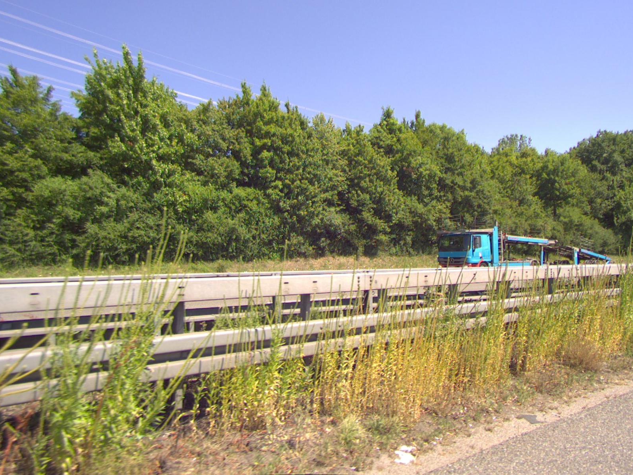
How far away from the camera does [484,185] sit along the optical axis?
40174mm

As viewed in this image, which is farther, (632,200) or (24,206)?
(632,200)

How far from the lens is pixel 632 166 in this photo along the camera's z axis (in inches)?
2359

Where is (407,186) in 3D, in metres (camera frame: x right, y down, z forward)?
(8.82, -4.78, 37.87)

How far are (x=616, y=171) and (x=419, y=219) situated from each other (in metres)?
43.0

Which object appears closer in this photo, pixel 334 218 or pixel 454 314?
pixel 454 314

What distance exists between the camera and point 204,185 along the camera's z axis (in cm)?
2601

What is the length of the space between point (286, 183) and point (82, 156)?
13.5 meters

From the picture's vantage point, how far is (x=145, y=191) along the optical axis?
2417 cm

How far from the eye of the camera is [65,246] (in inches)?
885

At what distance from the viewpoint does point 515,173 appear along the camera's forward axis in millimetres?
54756

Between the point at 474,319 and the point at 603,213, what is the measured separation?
2972 inches

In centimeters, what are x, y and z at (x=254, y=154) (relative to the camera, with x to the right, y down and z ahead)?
(-481, -620, 3029)

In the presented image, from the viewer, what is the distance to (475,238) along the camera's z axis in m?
26.7

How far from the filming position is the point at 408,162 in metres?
36.7

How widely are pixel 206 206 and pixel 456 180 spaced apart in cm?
2465

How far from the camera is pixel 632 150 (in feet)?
200

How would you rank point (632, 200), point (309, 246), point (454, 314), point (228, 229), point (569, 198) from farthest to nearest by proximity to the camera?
1. point (632, 200)
2. point (569, 198)
3. point (309, 246)
4. point (228, 229)
5. point (454, 314)

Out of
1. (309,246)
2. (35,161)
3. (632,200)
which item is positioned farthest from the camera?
(632,200)

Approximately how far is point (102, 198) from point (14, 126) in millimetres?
5794

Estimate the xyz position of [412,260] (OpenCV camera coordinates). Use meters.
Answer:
(8.67, 1.96, 35.16)

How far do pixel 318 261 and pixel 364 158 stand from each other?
9.74 meters

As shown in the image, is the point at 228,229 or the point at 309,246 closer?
the point at 228,229
